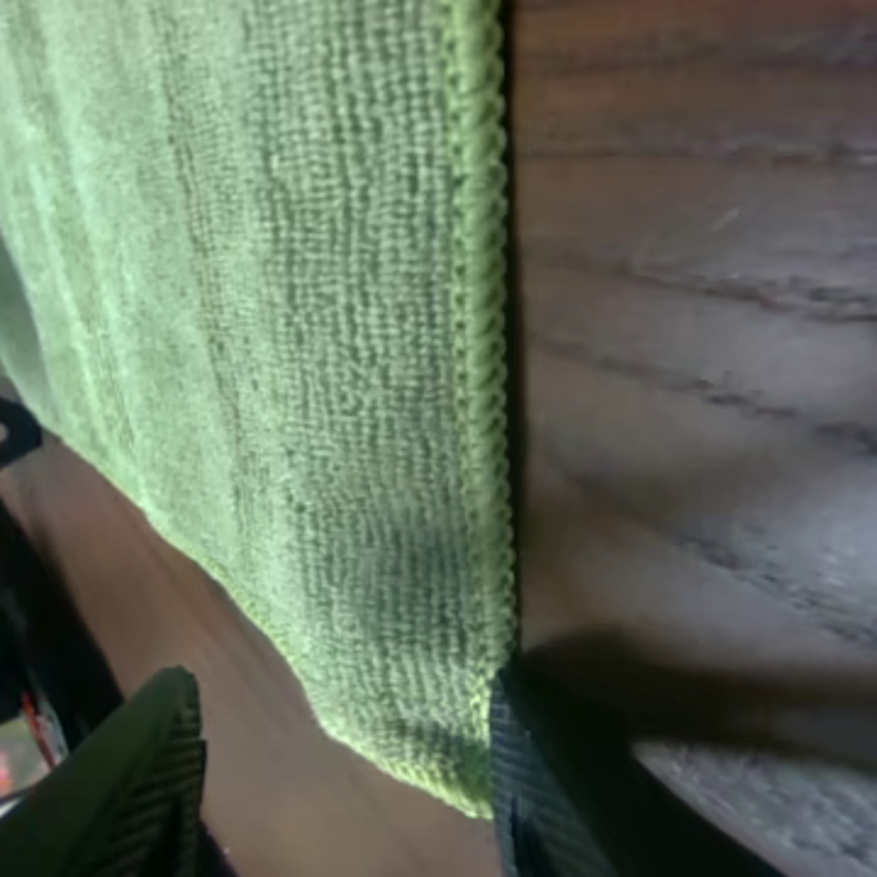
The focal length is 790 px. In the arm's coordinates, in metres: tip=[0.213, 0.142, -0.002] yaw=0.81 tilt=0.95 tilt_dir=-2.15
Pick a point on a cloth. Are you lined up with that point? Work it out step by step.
Cloth: at (227, 166)
Going straight down, the gripper lands at: (402, 687)
Offset right in the image ≈ -0.048 m
Offset up in the image ≈ 0.053 m
Image right, in the arm's axes = (cos(yaw), sin(yaw)) = (cos(0.81), sin(0.81)) = (0.689, 0.724)
Image up, in the arm's axes = (-sin(yaw), cos(yaw)) = (-0.724, 0.689)
Move = offset right × image right + offset up × image up = -0.048 × (0.689, 0.724) + 0.053 × (-0.724, 0.689) = (-0.071, 0.002) m
Target = tip + move = (0.213, 0.142) + (-0.071, 0.002) = (0.142, 0.144) m
Distance to move = √((-0.071)² + 0.002²) = 0.071 m
Lined up (within 0.02 m)? 0.071 ≥ 0.02, so no
